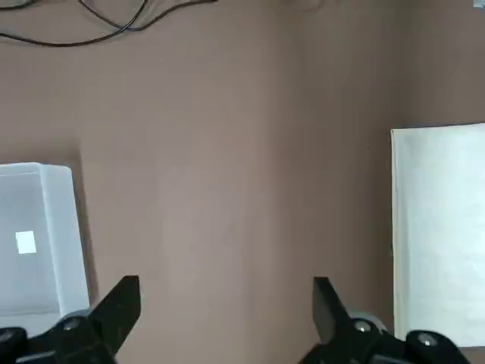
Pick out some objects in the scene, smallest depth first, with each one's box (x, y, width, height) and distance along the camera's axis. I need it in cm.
- black cable: [0, 0, 149, 48]; 57.2 cm
- white box: [392, 124, 93, 223]; 58.7 cm
- white box: [0, 163, 89, 173]; 60.4 cm

